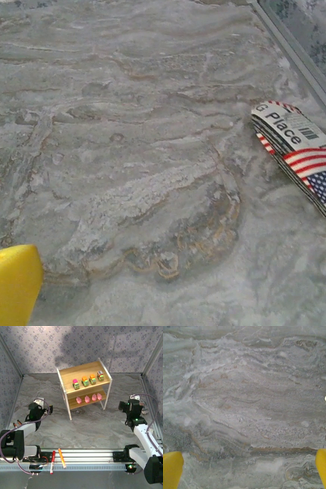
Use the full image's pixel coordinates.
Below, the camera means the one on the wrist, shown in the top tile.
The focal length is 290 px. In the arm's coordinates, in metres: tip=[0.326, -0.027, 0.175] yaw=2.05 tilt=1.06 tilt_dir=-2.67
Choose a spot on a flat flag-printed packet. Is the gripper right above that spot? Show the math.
Flat flag-printed packet: at (321, 168)
Going straight down, the gripper lands at: (186, 312)
Gap right in the picture ≈ 0.118 m
Gap up in the picture ≈ 0.102 m
Picture right, in the arm's axes = (cos(yaw), sin(yaw)) = (cos(2.05), sin(2.05)) = (-0.461, 0.887)
Picture up, in the arm's axes = (-sin(yaw), cos(yaw)) = (-0.887, -0.461)
Move = gap right · picture right + gap up · picture up = 0.118 · (-0.461, 0.887) + 0.102 · (-0.887, -0.461) = (-0.145, 0.058) m
New position = tip + move = (0.326, -0.027) + (-0.145, 0.058) = (0.181, 0.031) m
Distance to move = √((-0.145)² + 0.058²) = 0.156 m
Lined up (within 0.02 m)? 0.156 ≥ 0.02, so no
